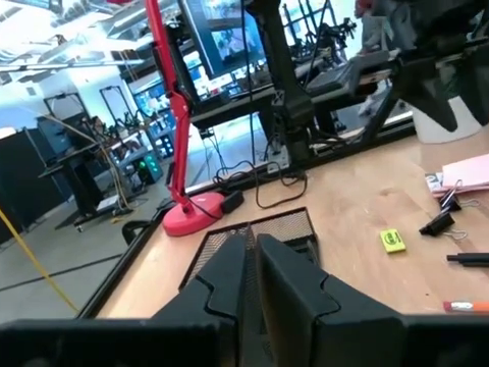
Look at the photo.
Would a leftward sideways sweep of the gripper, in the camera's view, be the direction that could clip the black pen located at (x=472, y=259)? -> no
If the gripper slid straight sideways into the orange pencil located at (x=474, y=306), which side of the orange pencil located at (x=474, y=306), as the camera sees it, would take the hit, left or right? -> left
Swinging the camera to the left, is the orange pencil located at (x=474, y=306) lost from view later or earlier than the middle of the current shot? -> earlier
